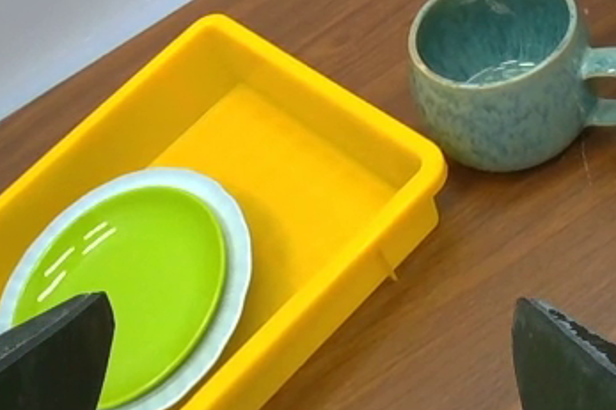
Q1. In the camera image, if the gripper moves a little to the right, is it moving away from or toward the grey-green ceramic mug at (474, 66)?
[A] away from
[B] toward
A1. B

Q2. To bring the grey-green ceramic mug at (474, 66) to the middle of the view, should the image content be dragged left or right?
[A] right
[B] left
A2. B

